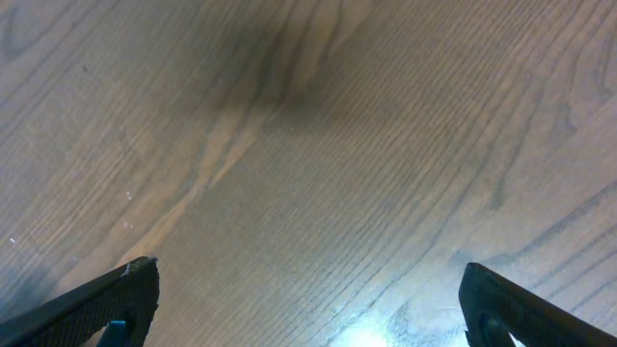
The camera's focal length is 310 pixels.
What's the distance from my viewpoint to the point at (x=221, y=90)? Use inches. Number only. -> 10.9
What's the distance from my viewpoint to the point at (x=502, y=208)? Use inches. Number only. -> 9.3
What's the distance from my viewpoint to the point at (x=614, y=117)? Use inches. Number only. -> 8.9
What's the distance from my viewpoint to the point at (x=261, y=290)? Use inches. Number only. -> 10.4
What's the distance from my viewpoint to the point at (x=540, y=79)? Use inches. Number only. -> 9.3
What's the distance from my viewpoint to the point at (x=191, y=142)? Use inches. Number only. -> 11.0
